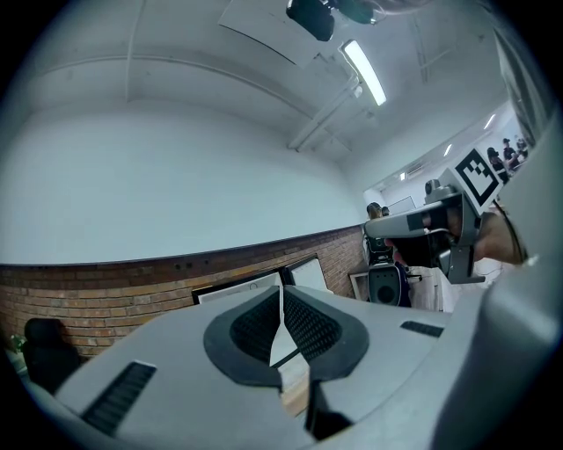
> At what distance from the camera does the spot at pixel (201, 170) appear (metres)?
Around 0.874 metres.
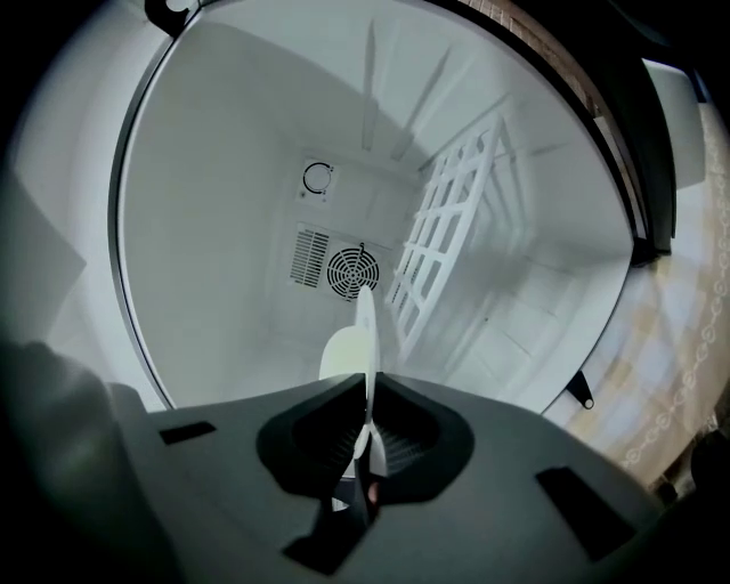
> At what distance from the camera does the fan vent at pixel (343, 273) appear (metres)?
Around 0.259 metres.
